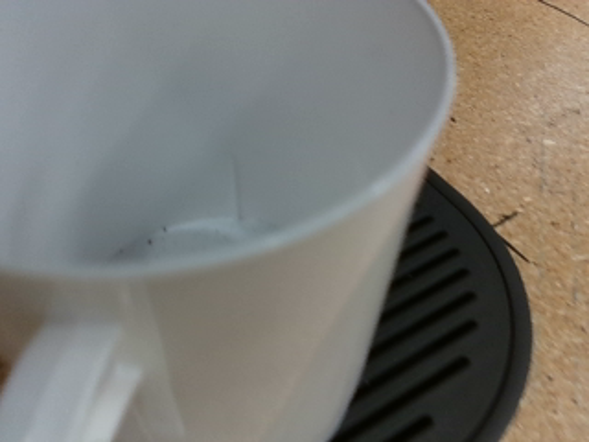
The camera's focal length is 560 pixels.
Figure out whether the point at 553,385 or the point at 468,45 is nearer the camera.
Of the point at 468,45 and the point at 553,385, the one in front from the camera's view is the point at 553,385.
Can you tell how far the point at 462,402 is from the camera?
The point at 462,402 sits 0.126 m from the camera.
Which is the closer of the two, the point at 565,267 or the point at 450,153?
Comparing the point at 565,267 and the point at 450,153, the smaller distance from the camera belongs to the point at 565,267.
how much further back is the point at 497,24 compared to the point at 571,334
From the camera, the point at 497,24 is more distant than the point at 571,334 by 0.116 m.
